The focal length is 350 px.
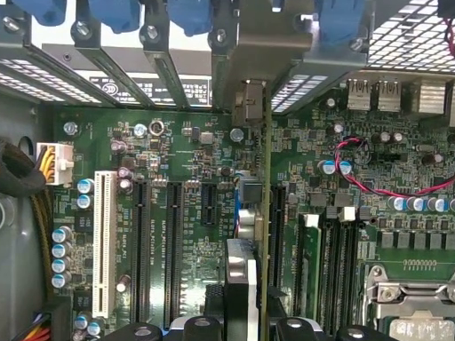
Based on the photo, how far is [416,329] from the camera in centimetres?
21.4

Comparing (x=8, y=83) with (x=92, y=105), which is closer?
(x=8, y=83)

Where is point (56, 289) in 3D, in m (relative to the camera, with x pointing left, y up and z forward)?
(0.104, -0.073, 0.207)

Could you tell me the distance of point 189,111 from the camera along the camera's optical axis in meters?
0.215

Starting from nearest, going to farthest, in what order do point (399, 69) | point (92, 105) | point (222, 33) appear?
point (222, 33)
point (399, 69)
point (92, 105)

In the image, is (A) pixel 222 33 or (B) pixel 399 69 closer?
(A) pixel 222 33

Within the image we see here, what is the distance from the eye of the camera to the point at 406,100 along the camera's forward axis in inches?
7.96

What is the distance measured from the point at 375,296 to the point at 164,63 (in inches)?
7.45

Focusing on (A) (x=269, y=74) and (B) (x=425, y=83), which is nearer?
(A) (x=269, y=74)

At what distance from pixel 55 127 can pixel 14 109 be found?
1.20 inches

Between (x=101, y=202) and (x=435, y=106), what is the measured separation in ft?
0.637

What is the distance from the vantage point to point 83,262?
0.210 meters

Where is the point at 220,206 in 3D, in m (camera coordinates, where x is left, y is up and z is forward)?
(0.005, -0.022, 0.215)

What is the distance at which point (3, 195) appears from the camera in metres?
0.168

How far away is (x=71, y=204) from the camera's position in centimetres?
21.0

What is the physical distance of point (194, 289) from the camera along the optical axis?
215mm

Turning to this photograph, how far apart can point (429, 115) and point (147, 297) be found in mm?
198

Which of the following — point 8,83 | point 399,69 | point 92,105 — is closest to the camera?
point 8,83

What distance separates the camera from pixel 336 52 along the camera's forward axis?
0.107 metres

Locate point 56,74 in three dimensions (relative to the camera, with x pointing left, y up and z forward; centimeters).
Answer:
(6.8, 3.8, 14.0)

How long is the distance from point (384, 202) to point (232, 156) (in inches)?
3.93

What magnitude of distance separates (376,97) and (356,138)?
2.6 cm

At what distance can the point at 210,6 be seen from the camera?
9.7 cm
